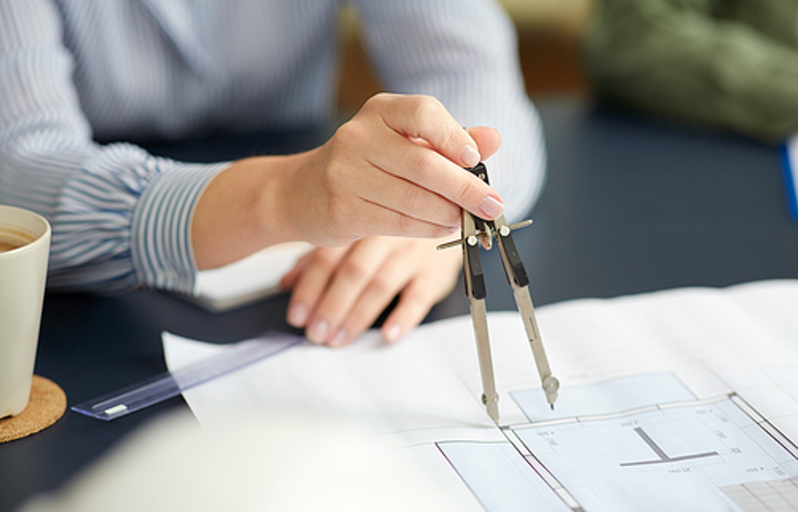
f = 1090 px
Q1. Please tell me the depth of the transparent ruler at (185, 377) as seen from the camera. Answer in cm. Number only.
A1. 59.5

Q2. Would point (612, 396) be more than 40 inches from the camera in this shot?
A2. No.

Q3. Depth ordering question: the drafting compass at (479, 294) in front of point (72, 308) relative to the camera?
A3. Yes.

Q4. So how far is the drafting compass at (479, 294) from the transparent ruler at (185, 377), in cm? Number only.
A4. 17.3

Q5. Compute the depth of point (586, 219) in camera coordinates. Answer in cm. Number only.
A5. 79.0

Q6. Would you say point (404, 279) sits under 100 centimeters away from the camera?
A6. Yes.

